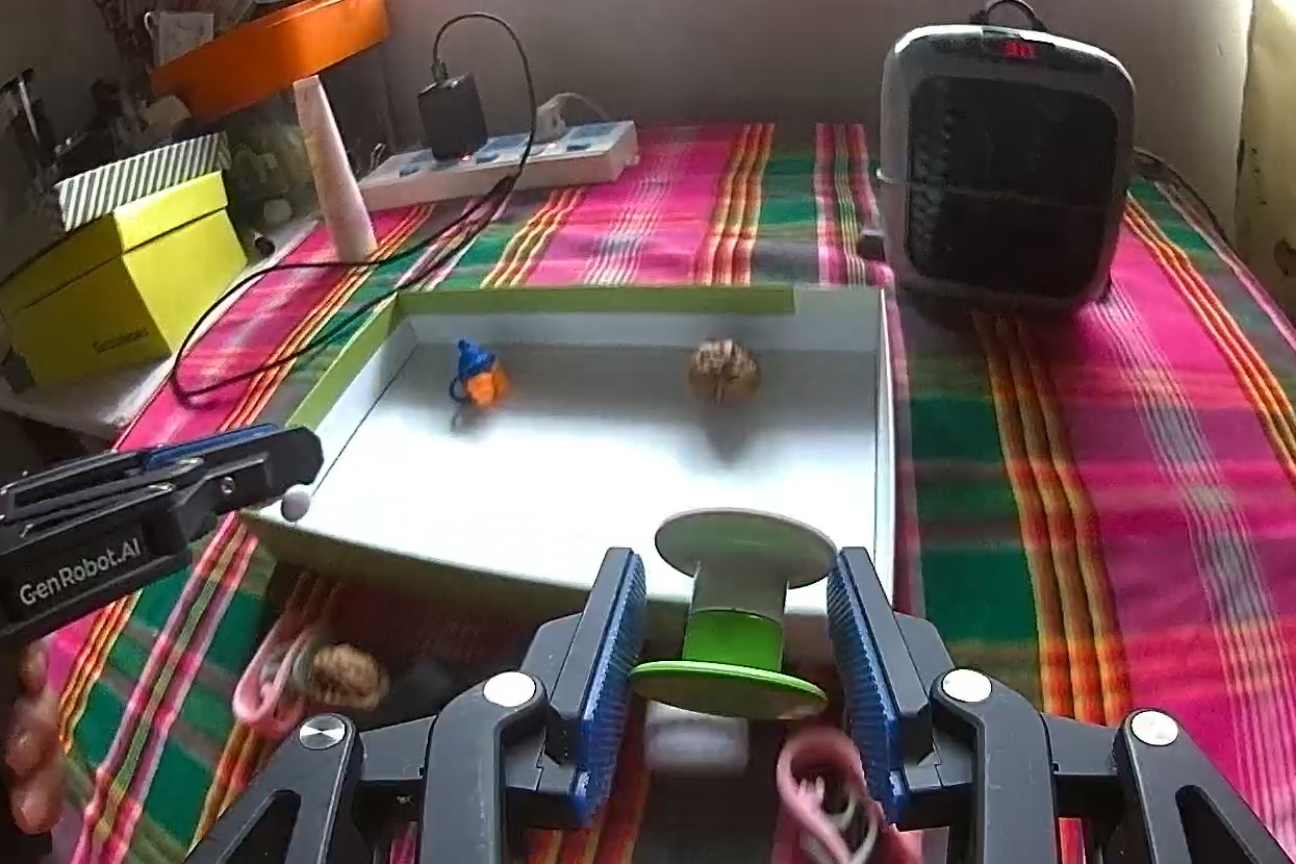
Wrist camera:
### From the camera's point of view, does the walnut need to move closer or farther to get to the white jar?
Closer.

### which way must the heater travel sideways to end up centred in the photo?
Left.

### Given a maximum jaw aperture of 0.058 metres, is the walnut too wide to be grasped between the jaws?
No.

### Toward the heater in the image: is the white jar moved up or down?
Up.

### Which direction in the image, down or up, should the toy be moved toward the heater?
Up.

### The white jar: which way does the heater have to move to get there, right or left?
Left.

